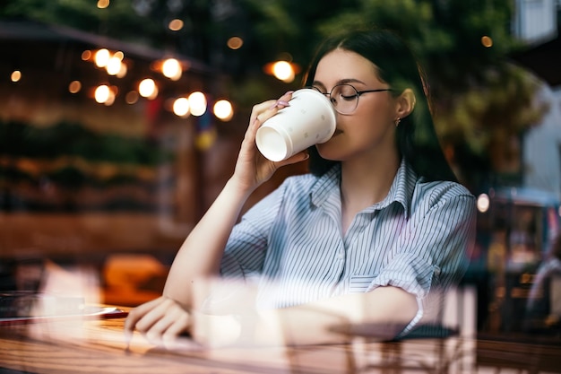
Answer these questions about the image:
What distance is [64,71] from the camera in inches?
143

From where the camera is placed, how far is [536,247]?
2531 mm

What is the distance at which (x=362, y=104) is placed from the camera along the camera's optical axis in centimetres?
132

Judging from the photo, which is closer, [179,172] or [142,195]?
[179,172]

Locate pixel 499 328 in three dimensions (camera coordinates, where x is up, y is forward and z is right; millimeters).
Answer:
(-403, 2096, 623)

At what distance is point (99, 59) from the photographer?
2.78m

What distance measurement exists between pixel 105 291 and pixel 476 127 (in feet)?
5.55

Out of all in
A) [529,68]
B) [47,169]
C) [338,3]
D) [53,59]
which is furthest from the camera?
[47,169]

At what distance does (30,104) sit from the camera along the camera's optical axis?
6043 millimetres

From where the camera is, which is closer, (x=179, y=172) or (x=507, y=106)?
(x=507, y=106)

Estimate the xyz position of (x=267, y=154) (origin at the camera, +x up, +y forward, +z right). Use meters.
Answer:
(0.06, 1.30, -0.02)

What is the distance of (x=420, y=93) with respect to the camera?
1.41 meters

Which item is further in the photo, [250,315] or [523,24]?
[523,24]

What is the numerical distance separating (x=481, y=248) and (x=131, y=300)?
102cm

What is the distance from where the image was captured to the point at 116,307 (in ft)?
5.29

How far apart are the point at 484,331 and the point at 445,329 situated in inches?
19.8

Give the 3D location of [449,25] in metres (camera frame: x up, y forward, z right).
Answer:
(0.44, 2.02, 0.46)

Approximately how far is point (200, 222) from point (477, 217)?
1.91ft

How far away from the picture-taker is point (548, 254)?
2494 millimetres

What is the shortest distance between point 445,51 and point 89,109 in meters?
4.05

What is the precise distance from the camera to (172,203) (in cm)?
374

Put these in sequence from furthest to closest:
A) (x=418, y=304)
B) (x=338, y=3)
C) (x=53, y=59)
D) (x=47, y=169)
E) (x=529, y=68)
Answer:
(x=47, y=169)
(x=53, y=59)
(x=529, y=68)
(x=338, y=3)
(x=418, y=304)

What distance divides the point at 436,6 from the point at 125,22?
1026 millimetres
